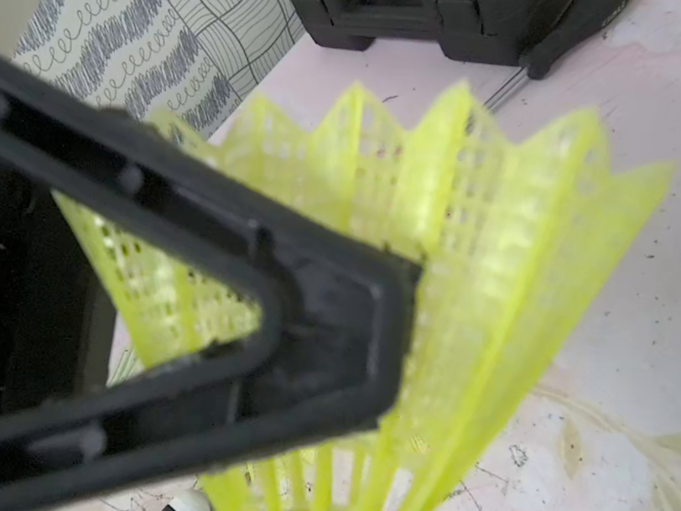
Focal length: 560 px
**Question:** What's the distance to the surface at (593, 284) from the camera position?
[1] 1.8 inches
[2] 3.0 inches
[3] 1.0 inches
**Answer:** [2]

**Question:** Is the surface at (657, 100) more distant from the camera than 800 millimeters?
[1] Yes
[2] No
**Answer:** [2]

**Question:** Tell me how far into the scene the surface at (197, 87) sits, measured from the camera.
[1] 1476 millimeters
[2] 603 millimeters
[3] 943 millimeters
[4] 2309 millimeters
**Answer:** [2]

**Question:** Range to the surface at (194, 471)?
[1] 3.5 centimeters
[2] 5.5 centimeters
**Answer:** [2]

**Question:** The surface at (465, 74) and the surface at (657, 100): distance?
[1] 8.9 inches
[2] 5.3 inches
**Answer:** [2]

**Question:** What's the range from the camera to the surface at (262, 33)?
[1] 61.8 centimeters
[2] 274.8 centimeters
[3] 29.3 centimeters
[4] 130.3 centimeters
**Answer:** [1]

